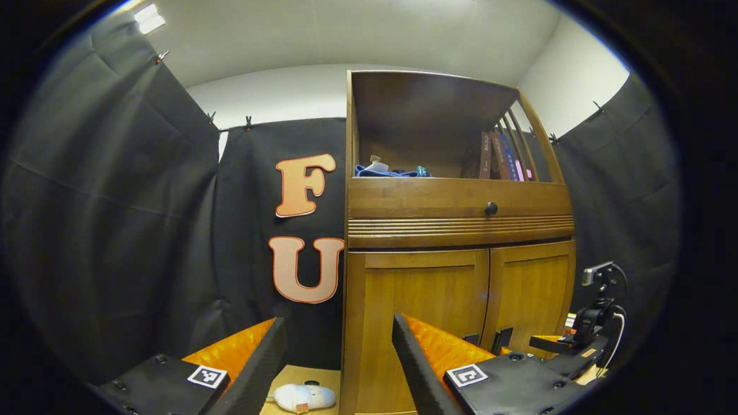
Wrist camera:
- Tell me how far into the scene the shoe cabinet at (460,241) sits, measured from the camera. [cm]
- It's roughly 39.6 centimetres from the lens.
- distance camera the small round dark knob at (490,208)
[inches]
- The small round dark knob at (490,208) sits about 16.0 inches away.
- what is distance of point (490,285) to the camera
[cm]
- Point (490,285) sits about 40.2 centimetres away.
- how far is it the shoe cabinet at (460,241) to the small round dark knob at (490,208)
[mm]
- Estimated: 99 millimetres.
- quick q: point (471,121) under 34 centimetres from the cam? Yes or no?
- no
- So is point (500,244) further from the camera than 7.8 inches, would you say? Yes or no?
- yes
